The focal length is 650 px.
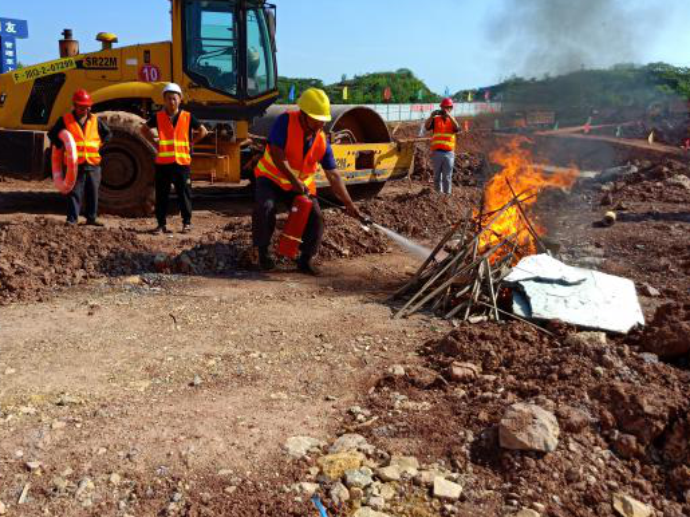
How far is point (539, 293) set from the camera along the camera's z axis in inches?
187

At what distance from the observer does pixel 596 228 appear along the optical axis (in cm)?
905

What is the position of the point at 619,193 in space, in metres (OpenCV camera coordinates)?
(4.98, -1.18, 11.85)

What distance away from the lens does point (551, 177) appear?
46.3ft

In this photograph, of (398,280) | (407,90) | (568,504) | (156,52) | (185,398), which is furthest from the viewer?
(407,90)

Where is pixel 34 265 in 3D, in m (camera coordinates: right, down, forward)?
(-2.70, 0.06, 5.62)

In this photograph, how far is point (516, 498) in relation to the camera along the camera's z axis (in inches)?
108

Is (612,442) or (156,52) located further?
(156,52)

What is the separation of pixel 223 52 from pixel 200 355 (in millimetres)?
5910

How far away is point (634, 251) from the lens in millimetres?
7684

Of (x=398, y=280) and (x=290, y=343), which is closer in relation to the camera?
(x=290, y=343)

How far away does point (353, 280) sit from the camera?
20.0 ft

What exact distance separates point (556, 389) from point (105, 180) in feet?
23.1

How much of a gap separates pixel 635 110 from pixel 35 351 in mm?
23606

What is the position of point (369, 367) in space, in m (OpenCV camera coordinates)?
(0.15, 0.68, 4.08)

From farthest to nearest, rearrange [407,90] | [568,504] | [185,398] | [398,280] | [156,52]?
1. [407,90]
2. [156,52]
3. [398,280]
4. [185,398]
5. [568,504]

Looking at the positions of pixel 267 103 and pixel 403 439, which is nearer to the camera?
pixel 403 439

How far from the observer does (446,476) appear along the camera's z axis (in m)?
2.89

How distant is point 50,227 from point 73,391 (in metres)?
3.01

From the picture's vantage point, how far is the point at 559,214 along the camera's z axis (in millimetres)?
10389

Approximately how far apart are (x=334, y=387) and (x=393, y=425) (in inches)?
23.3

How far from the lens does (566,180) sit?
45.8ft

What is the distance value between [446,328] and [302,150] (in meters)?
2.25
